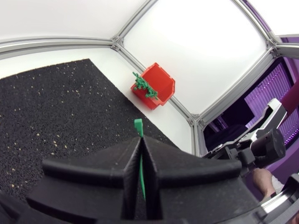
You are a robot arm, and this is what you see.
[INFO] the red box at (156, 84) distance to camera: 72 centimeters
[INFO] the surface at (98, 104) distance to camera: 36 centimeters
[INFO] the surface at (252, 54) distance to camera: 63 centimeters
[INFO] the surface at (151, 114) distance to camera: 57 centimeters
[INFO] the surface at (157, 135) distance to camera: 48 centimeters
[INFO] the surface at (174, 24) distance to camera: 68 centimeters
